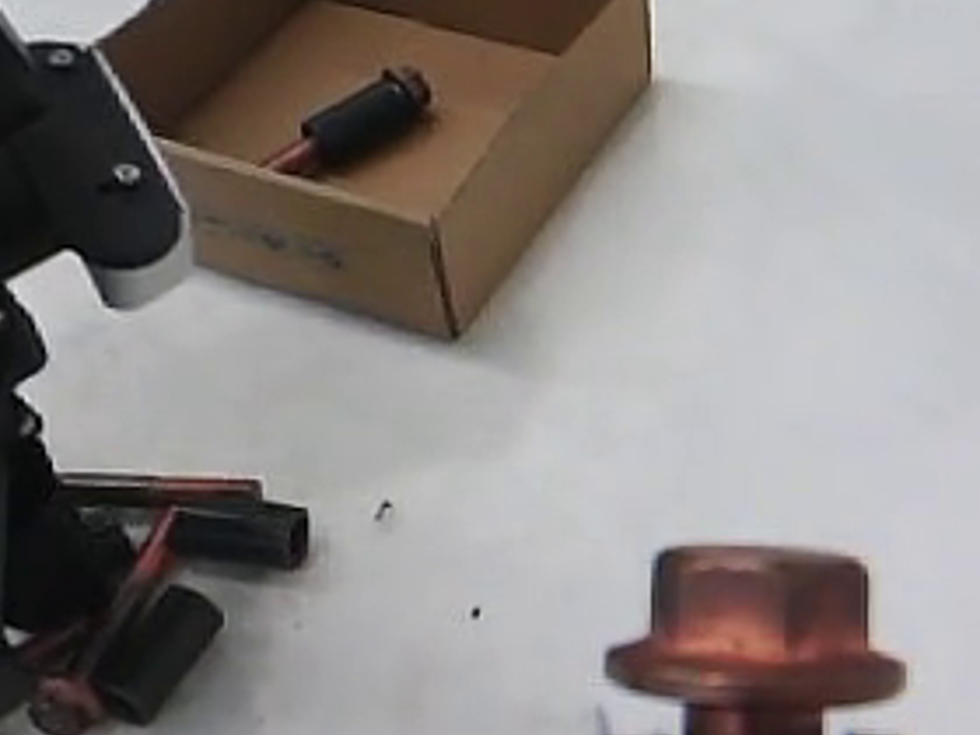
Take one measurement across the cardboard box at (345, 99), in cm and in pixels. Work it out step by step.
Real size ≈ 16.6 cm
Edges: (107, 40), (589, 161)
Size in the image = √((589 - 107)² + (161 - 40)²) = 497 px
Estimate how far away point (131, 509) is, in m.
0.48
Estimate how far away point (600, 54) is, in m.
0.59
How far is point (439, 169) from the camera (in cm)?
60.2
